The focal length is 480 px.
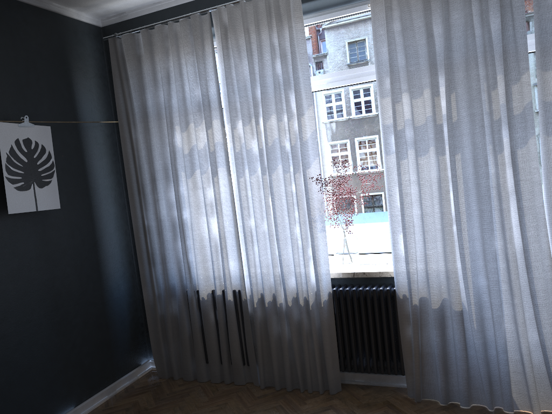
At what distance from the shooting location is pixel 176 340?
3902 millimetres

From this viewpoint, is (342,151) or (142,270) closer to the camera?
(342,151)

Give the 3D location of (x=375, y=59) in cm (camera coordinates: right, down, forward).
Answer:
(62, -97, 300)

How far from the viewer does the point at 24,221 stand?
10.4ft

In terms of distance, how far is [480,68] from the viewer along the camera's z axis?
276cm

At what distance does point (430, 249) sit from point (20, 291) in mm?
2641

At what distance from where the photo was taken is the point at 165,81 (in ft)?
11.7

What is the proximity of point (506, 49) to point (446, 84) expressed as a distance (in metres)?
0.35

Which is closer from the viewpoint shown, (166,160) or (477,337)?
(477,337)

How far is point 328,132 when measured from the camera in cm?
356

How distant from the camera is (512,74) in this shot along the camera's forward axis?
2669mm

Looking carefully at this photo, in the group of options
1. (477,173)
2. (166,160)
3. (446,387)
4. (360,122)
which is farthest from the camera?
(166,160)

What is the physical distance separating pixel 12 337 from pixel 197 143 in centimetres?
178

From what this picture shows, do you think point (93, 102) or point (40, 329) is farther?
point (93, 102)

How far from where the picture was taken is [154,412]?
134 inches

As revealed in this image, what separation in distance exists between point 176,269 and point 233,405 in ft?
3.60

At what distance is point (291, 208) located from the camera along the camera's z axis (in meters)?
3.28

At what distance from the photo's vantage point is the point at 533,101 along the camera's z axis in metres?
3.02

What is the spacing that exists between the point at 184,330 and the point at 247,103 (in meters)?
1.84

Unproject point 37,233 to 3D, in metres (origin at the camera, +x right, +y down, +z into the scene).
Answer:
(-1.63, 0.13, 3.26)

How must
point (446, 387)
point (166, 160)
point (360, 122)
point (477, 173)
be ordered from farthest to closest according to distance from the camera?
point (166, 160) → point (360, 122) → point (446, 387) → point (477, 173)

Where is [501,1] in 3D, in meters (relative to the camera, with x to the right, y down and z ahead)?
(1.25, -1.18, 2.65)

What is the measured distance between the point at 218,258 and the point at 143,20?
1986mm
